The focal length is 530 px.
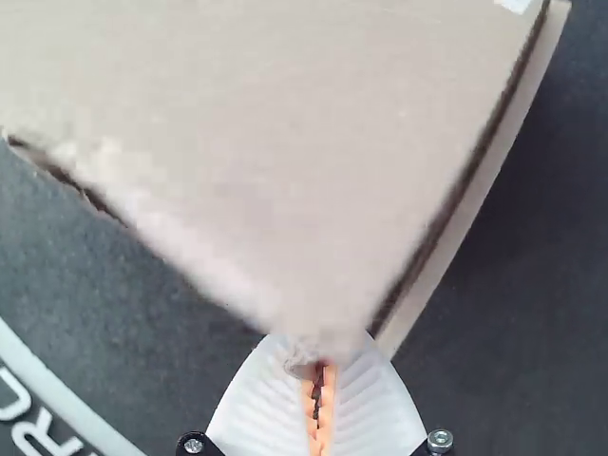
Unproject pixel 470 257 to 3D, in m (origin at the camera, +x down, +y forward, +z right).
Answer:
(0.008, 0.217, 0.068)

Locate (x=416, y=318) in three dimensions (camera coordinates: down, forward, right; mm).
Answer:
(34, 221, 46)

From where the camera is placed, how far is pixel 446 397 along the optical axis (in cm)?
22.8

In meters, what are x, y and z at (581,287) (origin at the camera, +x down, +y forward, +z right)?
(0.021, 0.204, 0.121)

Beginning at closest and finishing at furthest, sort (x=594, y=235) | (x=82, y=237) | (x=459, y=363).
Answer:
(x=594, y=235) → (x=459, y=363) → (x=82, y=237)

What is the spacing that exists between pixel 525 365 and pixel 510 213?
0.07m

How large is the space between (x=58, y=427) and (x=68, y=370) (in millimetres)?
56

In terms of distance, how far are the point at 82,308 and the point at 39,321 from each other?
0.05m

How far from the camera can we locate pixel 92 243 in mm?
272

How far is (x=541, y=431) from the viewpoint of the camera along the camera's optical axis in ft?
0.71

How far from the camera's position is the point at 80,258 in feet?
0.91

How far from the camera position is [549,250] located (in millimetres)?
206

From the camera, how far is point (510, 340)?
0.708 ft

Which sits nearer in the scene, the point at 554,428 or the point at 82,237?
the point at 554,428

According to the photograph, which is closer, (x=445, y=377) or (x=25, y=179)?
(x=445, y=377)

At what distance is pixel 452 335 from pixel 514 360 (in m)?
0.03

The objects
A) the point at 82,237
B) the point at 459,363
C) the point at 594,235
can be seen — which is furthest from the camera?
the point at 82,237

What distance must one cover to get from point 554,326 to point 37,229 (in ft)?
0.96

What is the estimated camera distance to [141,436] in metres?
0.28

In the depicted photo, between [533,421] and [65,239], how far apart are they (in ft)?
0.90

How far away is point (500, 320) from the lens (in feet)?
0.71

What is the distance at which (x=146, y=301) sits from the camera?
0.27 m

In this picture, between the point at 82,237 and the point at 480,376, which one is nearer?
the point at 480,376
